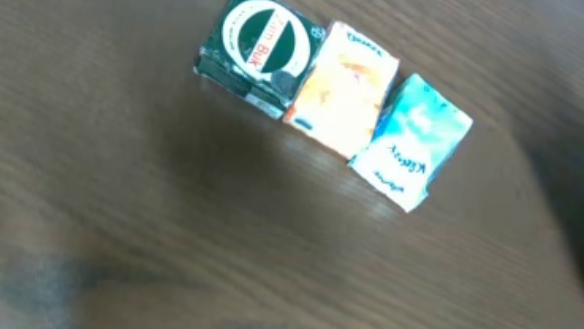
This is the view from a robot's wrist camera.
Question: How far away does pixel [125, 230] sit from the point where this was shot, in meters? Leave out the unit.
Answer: 0.272

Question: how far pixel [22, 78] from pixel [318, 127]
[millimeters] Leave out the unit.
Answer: 172

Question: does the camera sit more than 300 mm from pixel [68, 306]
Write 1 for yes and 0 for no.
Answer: 0

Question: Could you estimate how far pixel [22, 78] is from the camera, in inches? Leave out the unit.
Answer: 10.9

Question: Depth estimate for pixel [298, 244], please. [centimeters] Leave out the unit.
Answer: 31.0

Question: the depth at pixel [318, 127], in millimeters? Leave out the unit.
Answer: 318

